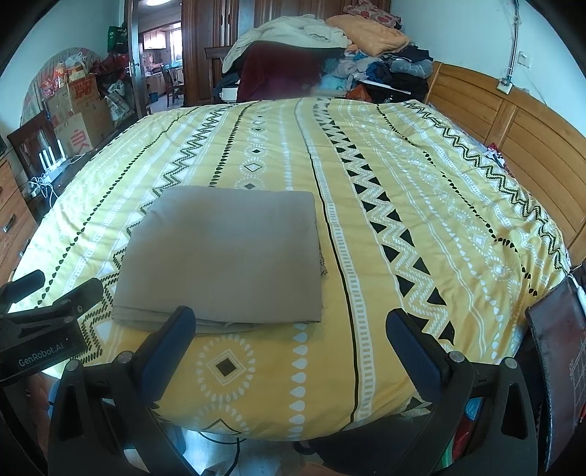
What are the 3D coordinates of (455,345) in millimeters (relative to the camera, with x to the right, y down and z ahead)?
(262, 163, 263)

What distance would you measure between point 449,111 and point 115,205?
68.23 inches

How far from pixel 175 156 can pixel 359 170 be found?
22.99 inches

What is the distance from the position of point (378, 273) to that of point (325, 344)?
0.529 feet

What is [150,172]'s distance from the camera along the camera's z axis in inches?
21.86

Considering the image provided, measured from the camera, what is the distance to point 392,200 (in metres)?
0.531

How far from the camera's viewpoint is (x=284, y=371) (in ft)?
0.828

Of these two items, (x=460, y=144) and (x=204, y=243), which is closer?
(x=204, y=243)

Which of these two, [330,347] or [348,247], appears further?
[348,247]

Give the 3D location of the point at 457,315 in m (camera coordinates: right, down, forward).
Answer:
(0.287, 0.124, 0.299)

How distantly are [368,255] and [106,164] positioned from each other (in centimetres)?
91.6

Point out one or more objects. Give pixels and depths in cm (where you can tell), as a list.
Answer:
- wooden headboard [513,128]
- grey-brown pants [227,252]: 32.2 cm
- dark red panel [556,366]
- yellow patterned cover [421,204]: 52.6 cm

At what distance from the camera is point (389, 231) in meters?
0.446

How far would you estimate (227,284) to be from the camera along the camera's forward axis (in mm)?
288

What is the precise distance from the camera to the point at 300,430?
8.41 inches

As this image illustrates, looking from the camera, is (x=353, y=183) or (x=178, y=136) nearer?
(x=353, y=183)

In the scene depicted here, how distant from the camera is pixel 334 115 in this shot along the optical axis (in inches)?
39.52

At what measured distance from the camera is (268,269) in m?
0.304
